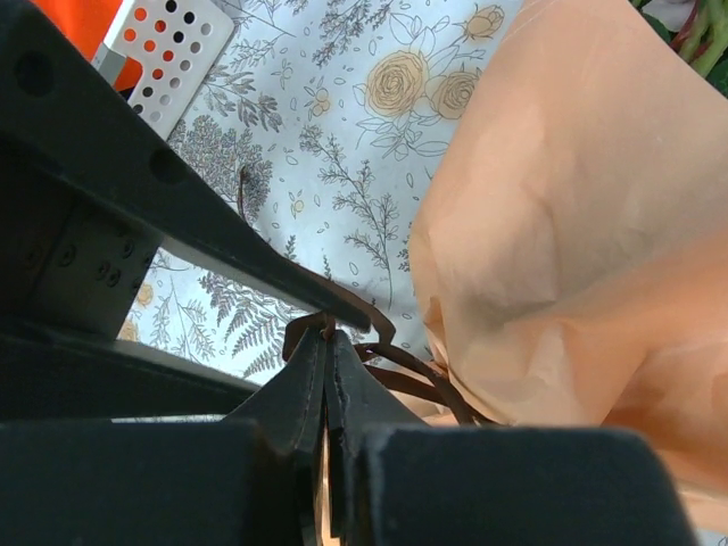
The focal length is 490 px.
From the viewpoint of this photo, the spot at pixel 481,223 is 164 mm away.
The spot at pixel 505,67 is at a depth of 180 mm.
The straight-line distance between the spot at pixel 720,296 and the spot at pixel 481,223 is 76 mm.
